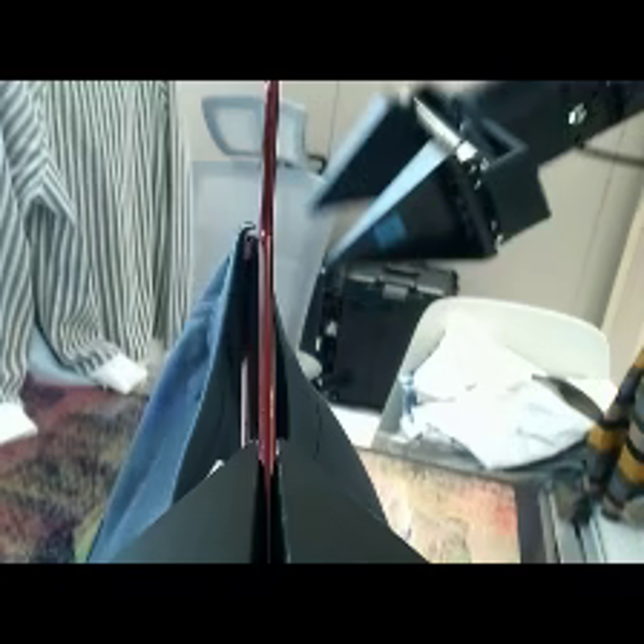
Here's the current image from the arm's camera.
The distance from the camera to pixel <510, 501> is 927 millimeters.
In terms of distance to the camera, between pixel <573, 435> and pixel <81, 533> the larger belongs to pixel <573, 435>.
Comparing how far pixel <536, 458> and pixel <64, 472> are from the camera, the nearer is pixel <64, 472>.
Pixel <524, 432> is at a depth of 1094 millimeters.
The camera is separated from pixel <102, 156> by 1058 millimeters.
